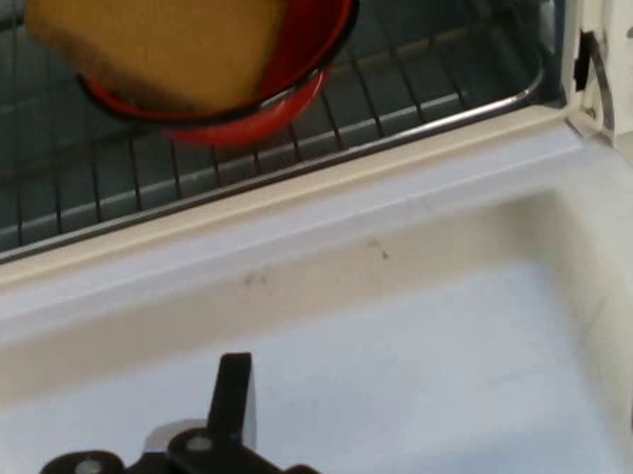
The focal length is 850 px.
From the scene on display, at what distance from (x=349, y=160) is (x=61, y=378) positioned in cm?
19.9

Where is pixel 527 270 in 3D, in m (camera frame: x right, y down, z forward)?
(0.110, 0.018, 0.455)

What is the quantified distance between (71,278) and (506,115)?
0.253 metres

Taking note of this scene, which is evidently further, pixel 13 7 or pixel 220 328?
pixel 13 7

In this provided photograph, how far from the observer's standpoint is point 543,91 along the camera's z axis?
467 mm

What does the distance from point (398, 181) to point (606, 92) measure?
0.111m

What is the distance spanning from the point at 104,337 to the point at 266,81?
168 mm

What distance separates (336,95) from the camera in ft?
1.710

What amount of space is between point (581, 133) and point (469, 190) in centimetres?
6.4

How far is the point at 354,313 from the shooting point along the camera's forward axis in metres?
0.461

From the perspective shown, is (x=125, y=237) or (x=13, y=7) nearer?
(x=125, y=237)

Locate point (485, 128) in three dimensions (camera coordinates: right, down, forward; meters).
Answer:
(0.090, -0.059, 0.464)

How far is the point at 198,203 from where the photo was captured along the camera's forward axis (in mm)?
478

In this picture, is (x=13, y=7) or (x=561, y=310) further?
(x=13, y=7)

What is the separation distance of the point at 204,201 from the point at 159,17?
103 mm

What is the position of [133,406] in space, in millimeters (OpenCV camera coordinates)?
(-98, 91, 456)

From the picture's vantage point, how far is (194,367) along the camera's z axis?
0.462 m

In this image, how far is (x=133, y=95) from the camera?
17.42 inches

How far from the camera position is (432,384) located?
0.432 metres

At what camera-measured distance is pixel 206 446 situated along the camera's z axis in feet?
0.418

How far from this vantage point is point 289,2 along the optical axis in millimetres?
494
